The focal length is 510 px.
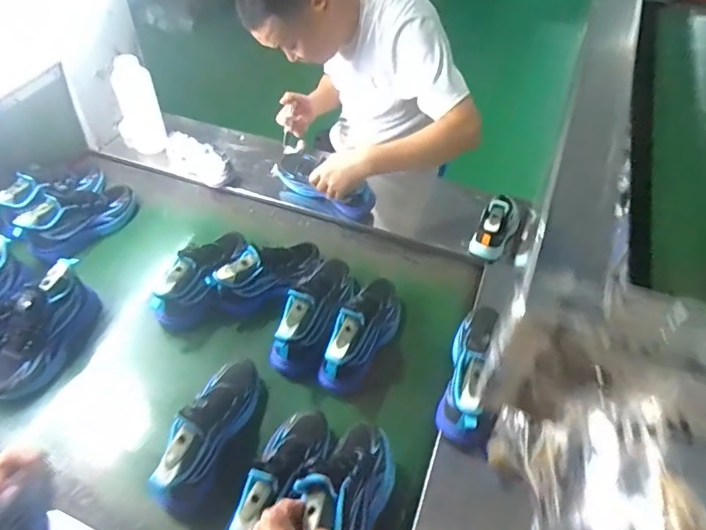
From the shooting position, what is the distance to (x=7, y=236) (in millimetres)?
1073

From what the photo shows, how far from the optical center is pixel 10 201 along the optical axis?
116.4 cm

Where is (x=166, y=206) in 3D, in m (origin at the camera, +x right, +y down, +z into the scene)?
(-0.480, -0.151, 1.282)

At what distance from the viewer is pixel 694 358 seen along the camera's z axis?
25.6cm

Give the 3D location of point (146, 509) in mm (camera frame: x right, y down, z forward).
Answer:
(-340, 399, 820)

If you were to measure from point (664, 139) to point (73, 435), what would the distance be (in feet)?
3.833

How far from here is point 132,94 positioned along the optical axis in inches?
50.27

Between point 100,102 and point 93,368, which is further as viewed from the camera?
point 100,102

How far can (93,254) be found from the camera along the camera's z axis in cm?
118.6

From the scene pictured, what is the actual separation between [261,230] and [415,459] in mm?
666

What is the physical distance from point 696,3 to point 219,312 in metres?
0.888

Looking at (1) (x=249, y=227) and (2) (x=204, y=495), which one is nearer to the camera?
(2) (x=204, y=495)

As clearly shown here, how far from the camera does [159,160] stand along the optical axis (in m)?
1.394

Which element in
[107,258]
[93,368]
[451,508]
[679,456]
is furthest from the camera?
[107,258]

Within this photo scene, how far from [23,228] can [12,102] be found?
303 millimetres

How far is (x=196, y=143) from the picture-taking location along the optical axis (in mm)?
1350

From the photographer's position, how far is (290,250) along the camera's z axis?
110.1 cm

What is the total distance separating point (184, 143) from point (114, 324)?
0.543m

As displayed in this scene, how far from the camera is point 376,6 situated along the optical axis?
1.107 m

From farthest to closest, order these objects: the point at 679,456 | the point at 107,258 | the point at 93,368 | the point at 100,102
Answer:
the point at 100,102 → the point at 107,258 → the point at 93,368 → the point at 679,456

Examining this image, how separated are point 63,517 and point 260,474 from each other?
332mm

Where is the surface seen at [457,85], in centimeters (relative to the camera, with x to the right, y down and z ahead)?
(22.0, -38.2, 109.9)
